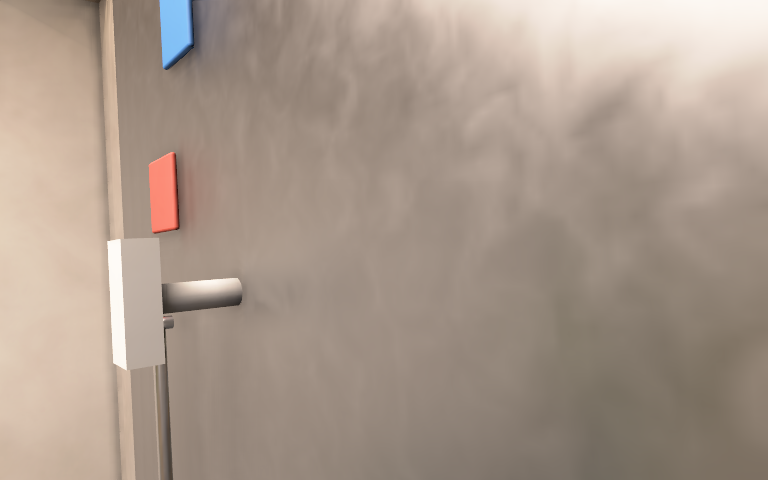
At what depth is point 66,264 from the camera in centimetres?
202.7

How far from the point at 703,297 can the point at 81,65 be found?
2340mm

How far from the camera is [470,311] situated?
15.20 inches

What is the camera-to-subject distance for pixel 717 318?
0.262 meters

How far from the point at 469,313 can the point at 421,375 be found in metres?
0.075

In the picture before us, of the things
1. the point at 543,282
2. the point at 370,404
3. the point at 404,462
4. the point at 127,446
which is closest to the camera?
the point at 543,282

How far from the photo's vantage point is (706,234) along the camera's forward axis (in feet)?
0.868

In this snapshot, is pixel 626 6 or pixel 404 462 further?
pixel 404 462

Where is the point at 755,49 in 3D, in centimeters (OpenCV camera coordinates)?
(16.6, -8.5, 24.6)

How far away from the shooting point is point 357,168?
1.593ft

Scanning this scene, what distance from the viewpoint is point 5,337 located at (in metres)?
1.903

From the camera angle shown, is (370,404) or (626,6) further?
(370,404)

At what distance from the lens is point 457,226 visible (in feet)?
1.290

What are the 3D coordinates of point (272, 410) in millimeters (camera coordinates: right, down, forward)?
(-128, 195, 631)

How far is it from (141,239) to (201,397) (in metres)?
0.311

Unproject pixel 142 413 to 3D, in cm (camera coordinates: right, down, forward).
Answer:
(-46.6, 33.5, 106.4)

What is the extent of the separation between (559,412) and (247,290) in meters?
0.438

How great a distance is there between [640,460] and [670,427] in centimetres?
2.7

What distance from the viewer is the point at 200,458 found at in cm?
82.1

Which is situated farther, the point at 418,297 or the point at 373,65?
the point at 373,65

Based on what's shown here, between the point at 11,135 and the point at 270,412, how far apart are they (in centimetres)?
184.8

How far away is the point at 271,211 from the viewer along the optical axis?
616 mm

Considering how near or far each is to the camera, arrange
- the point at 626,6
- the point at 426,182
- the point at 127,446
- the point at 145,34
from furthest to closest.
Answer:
the point at 127,446 → the point at 145,34 → the point at 426,182 → the point at 626,6
